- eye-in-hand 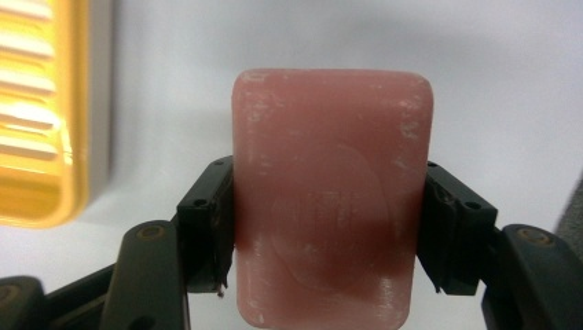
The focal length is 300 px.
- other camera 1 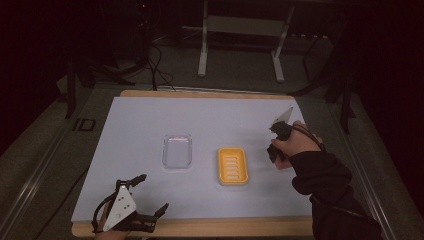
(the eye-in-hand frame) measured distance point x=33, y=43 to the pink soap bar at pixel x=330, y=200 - 162 millimetres
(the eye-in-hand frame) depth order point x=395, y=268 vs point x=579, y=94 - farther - Point x=579, y=94
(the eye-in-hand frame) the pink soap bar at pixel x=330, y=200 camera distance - 71 millimetres
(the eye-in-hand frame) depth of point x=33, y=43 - 140 millimetres
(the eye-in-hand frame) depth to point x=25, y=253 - 188 millimetres
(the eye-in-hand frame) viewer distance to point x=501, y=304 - 63 millimetres
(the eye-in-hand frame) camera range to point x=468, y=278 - 71 millimetres
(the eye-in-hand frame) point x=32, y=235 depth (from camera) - 184 millimetres
